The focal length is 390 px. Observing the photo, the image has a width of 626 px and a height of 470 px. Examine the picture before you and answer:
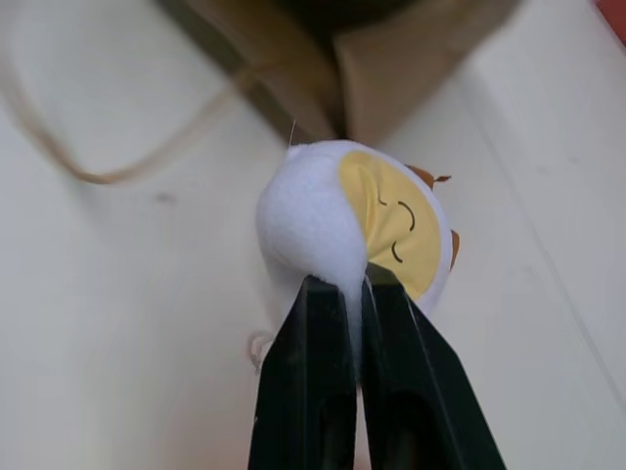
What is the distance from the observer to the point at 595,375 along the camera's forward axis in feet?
0.81

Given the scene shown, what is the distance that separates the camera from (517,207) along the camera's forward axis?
27.3 cm

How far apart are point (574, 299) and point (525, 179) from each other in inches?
3.57

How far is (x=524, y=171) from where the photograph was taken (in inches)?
11.31

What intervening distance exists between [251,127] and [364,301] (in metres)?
0.15

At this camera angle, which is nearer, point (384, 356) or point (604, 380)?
point (384, 356)

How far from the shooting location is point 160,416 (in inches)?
6.14

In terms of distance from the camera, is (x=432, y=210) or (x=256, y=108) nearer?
(x=432, y=210)

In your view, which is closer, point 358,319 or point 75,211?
point 358,319

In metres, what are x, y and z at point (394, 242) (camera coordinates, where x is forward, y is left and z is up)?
(0.105, -0.024, -0.002)

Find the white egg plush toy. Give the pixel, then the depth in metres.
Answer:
(342, 220), 0.088 metres

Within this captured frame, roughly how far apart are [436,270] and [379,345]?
0.06 meters

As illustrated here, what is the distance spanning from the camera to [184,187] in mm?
185

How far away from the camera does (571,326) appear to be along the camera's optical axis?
0.835 ft

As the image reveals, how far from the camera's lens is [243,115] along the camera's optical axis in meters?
0.21

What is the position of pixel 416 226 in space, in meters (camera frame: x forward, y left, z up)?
(0.114, -0.032, 0.002)

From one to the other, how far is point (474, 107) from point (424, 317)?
10.37 inches

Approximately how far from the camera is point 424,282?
11.0cm
